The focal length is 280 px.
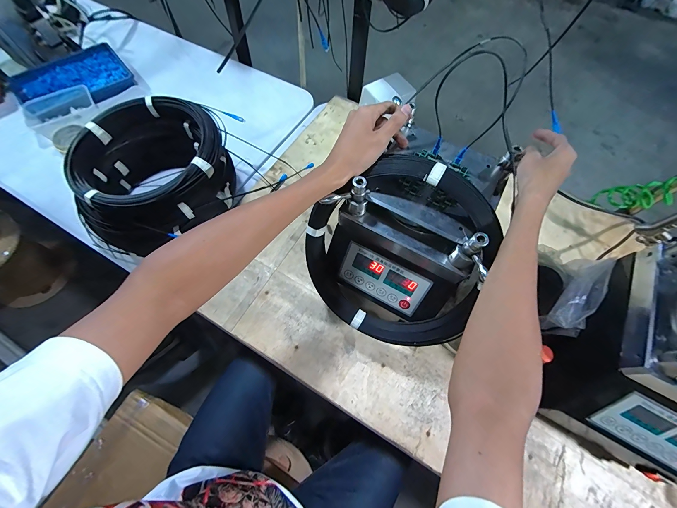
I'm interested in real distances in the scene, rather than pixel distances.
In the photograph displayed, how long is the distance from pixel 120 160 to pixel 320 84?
148.0cm

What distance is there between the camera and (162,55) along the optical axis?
1.010 metres

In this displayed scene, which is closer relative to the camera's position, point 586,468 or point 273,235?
point 273,235

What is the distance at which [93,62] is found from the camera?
0.983m

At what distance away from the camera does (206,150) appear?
0.578 meters

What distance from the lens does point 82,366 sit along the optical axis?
0.214 metres

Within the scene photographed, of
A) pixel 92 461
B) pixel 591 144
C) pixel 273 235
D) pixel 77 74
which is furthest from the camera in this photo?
pixel 591 144

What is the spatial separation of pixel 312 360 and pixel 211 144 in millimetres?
490

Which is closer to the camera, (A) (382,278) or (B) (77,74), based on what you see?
(A) (382,278)

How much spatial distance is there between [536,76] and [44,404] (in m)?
2.908

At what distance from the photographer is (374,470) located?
0.585m

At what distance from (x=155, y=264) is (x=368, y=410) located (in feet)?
1.486

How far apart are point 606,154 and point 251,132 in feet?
7.658

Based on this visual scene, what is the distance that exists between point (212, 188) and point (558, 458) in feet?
2.804

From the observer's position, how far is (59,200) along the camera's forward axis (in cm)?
76.0

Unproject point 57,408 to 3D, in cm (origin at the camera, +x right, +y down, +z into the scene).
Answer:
(-19.4, 10.7, 19.7)

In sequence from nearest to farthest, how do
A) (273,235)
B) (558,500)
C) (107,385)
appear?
(107,385) → (273,235) → (558,500)

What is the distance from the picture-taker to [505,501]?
21.2cm

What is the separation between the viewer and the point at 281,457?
35.44 inches

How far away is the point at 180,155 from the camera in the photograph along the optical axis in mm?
780

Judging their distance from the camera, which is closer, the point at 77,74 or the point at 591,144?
the point at 77,74

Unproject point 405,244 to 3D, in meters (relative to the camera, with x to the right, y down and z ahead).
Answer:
(0.100, -0.014, 0.427)

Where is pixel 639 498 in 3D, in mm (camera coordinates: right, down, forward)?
(527, 428, 499)
